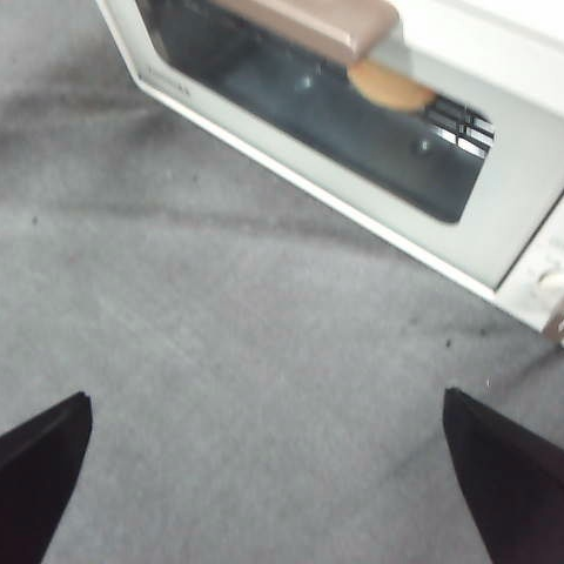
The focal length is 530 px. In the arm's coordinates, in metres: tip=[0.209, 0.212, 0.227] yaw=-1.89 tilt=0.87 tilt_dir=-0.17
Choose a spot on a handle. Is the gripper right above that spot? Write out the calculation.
Handle: at (340, 29)
Going straight down, the gripper lands at: (326, 500)
Error right in the image ≈ 0.023 m
Error up in the image ≈ 0.133 m
Image right, in the arm's axes = (cos(yaw), sin(yaw)) = (cos(-1.89), sin(-1.89)) = (-0.314, -0.949)
Image up, in the arm's axes = (-sin(yaw), cos(yaw)) = (0.949, -0.314)
Move = error right × image right + error up × image up = 0.023 × (-0.314, -0.949) + 0.133 × (0.949, -0.314) = (0.119, -0.064) m
Target = tip + move = (0.209, 0.212) + (0.119, -0.064) = (0.328, 0.148) m
Length of the move = √(0.119² + (-0.064)²) = 0.135 m
Lined up (within 0.02 m)? 0.135 ≥ 0.02, so no
